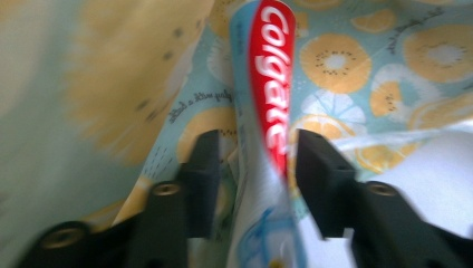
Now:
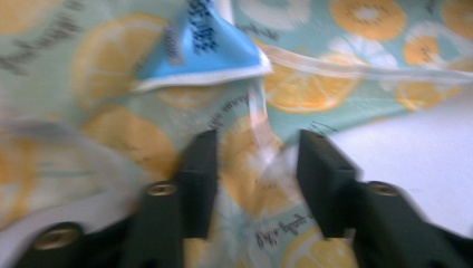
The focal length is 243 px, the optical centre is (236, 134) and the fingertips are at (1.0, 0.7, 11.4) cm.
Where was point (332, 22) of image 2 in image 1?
[305, 78]
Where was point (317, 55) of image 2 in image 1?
[292, 119]
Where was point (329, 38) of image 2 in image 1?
[303, 98]
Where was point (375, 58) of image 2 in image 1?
[345, 114]
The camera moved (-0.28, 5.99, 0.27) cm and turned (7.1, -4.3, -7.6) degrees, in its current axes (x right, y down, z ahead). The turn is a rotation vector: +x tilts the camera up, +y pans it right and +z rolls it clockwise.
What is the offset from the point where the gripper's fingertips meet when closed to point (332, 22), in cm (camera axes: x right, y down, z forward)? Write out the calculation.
Match in image 1: (305, 78)
Lens distortion: small
With the camera's turn undone = (305, 78) rotated by (-7.1, 4.3, 7.6) degrees = (329, 119)
Parallax in y = 119 − 22 = 97 px
Pixels from centre = 119 − 134 = -15 px
Depth = (focal length × move down − pixels from centre × move ahead) ÷ parallax = (243 × 5.99 − (-15) × 0.27) ÷ 97 = (1455.57 − (-4.05)) ÷ 97 = 1459.62 ÷ 97 = 15.0 cm
Right of the camera = (x − centre x) × depth ÷ focal length = (332 − 236) × 15.0 ÷ 243 = 5.9 cm
Down from the camera = (y − centre y) × depth ÷ focal length = (22 − 134) × 15.0 ÷ 243 = -6.9 cm
Offset = (right, down, depth) − fingertips = (5.9, -6.9, 15.0) − (1.0, 0.7, 11.4) = (4.9, -7.6, 3.6) cm
If I closed now, would that point be between the fingertips? no
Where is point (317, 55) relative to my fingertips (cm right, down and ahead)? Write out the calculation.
Match in image 1: (292, 119)
Lens distortion: small
With the camera's turn undone = (292, 119) rotated by (-7.1, 4.3, 7.6) degrees = (311, 158)
Parallax in y = 158 − 55 = 103 px
Pixels from centre = 158 − 134 = 24 px
Depth = (focal length × move down − pixels from centre × move ahead) ÷ parallax = (243 × 5.99 − 24 × 0.27) ÷ 103 = (1455.57 − 6.48) ÷ 103 = 1449.09 ÷ 103 = 14.1 cm
Right of the camera = (x − centre x) × depth ÷ focal length = (317 − 236) × 14.1 ÷ 243 = 4.7 cm
Down from the camera = (y − centre y) × depth ÷ focal length = (55 − 134) × 14.1 ÷ 243 = -4.6 cm
Offset = (right, down, depth) − fingertips = (4.7, -4.6, 14.1) − (1.0, 0.7, 11.4) = (3.7, -5.3, 2.7) cm
If I closed now, would that point be between the fingertips? no
